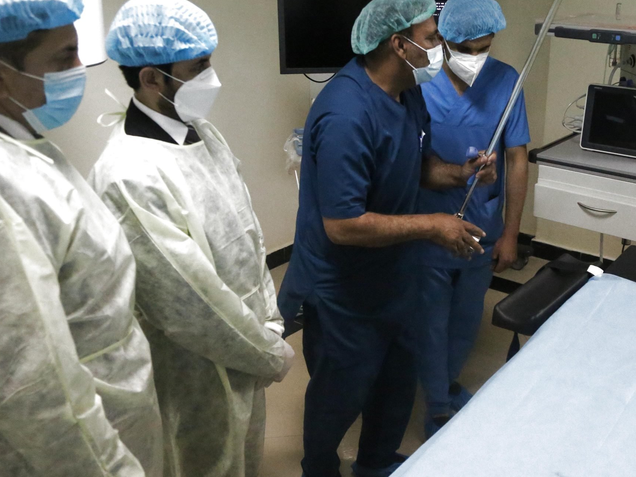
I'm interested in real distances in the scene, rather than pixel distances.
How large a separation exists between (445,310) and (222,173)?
1.09 m

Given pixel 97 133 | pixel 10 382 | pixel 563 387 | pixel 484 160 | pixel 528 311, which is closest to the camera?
pixel 10 382

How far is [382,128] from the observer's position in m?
1.69

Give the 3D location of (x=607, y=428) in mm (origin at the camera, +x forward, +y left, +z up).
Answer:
(1161, -476, -313)

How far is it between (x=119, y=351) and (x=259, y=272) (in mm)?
451

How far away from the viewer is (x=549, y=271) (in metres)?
1.69

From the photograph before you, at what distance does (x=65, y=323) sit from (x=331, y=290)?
856 mm

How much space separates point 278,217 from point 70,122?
127 cm

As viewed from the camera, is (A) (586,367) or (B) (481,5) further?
(B) (481,5)

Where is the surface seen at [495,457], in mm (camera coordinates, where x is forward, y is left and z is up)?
(1111, -277, -342)

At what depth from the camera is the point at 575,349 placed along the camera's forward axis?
1.37 meters

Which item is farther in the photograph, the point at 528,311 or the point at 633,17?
the point at 633,17

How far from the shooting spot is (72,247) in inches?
43.0

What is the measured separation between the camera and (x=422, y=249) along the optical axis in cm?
224

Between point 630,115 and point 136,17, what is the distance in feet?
4.81

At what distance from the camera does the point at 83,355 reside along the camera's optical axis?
1162mm

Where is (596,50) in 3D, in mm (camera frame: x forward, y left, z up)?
(3087, -1229, 830)

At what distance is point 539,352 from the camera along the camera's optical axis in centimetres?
136

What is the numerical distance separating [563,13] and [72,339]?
2.57 m

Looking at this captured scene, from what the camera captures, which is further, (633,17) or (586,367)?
(633,17)

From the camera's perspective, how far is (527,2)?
10.6 feet

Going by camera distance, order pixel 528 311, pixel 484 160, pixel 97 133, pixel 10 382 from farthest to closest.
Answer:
pixel 97 133, pixel 484 160, pixel 528 311, pixel 10 382

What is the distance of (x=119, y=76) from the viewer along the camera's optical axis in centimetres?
265
